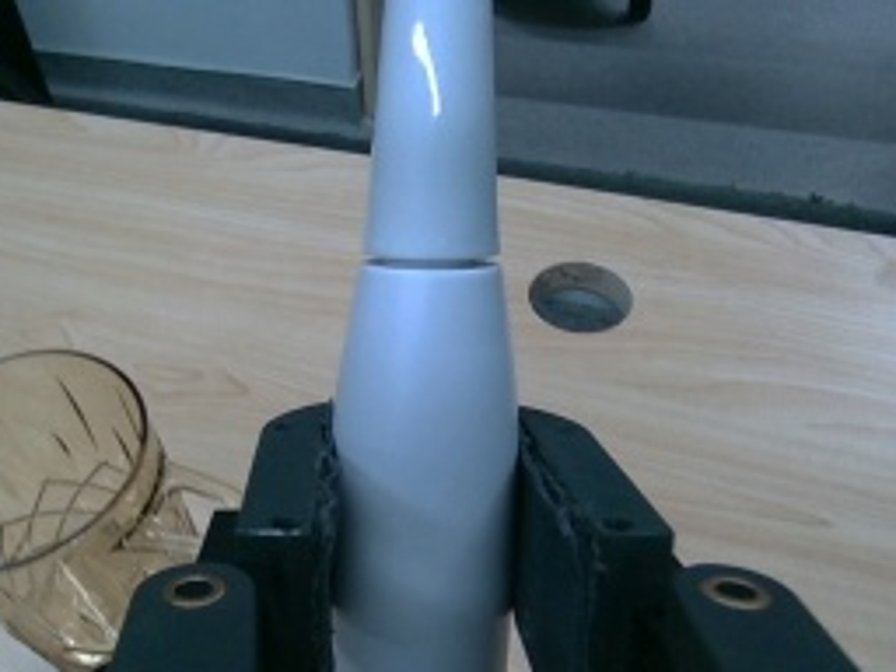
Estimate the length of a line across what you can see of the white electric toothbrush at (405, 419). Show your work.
Actual size ≈ 2.1 cm
Endpoints: (334, 419), (516, 421)
Size in the image = √((516 − 334)² + (421 − 419)²) = 182 px
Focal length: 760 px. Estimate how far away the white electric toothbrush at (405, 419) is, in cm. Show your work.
Depth = focal length × actual size ÷ size in the image = 760 × 2.1 ÷ 182 = 8.8 cm
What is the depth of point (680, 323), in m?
0.358
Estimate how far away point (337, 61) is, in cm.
136.5
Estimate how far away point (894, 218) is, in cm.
116.8
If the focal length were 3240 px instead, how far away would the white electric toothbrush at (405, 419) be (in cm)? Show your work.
Depth = focal length × actual size ÷ size in the image = 3240 × 2.1 ÷ 182 = 37.4 cm
